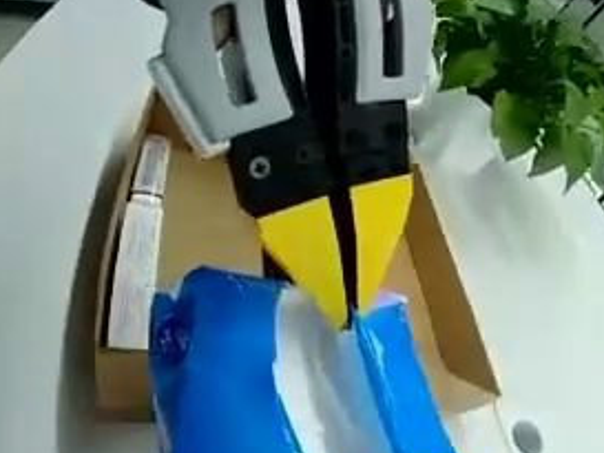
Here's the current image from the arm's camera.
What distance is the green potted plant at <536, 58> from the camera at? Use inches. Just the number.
20.7
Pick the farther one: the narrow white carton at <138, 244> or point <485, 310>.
point <485, 310>
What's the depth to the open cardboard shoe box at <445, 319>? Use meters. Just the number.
0.409
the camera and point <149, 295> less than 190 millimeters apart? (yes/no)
No
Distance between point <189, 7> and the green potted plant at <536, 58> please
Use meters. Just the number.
0.560
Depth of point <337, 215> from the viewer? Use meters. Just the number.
0.137
